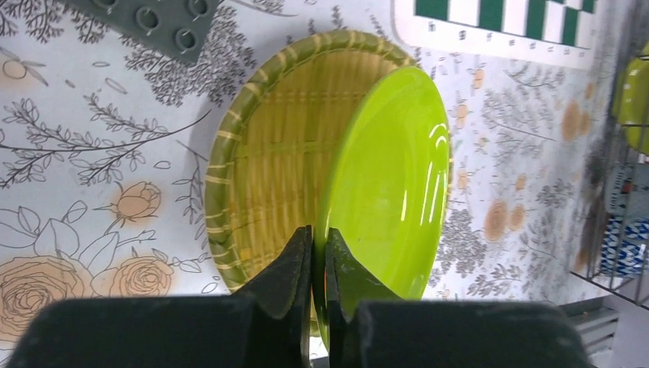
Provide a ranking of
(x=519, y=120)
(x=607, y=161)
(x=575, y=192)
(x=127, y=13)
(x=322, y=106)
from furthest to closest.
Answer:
(x=607, y=161) > (x=575, y=192) > (x=519, y=120) > (x=322, y=106) > (x=127, y=13)

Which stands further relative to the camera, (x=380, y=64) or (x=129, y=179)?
(x=380, y=64)

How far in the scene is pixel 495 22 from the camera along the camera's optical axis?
0.30 meters

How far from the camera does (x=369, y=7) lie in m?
0.22

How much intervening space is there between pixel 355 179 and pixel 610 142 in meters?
0.50

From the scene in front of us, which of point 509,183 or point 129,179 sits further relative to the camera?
point 509,183

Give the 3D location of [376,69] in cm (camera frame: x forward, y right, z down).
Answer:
(21.0, 3.1, -6.7)

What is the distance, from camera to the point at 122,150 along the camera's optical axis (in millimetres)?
157

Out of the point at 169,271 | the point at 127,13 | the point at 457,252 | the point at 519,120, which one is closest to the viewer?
the point at 127,13

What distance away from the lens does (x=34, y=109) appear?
5.42 inches

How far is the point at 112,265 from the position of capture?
162mm

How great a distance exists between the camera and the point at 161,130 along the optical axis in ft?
0.54

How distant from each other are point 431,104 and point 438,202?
6.8cm

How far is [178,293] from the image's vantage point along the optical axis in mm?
181

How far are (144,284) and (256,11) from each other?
0.15 m

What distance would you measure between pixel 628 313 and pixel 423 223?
0.70 meters

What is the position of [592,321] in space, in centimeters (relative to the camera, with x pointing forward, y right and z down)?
(58.8, 45.1, 23.1)

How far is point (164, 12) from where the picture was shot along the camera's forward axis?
150mm

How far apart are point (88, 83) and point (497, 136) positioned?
31.6 cm

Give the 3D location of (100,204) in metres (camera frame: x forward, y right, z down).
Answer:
(0.155, -0.099, 0.009)

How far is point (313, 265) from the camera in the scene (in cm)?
11.5

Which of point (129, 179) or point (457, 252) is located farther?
point (457, 252)

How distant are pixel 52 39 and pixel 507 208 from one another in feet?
1.24
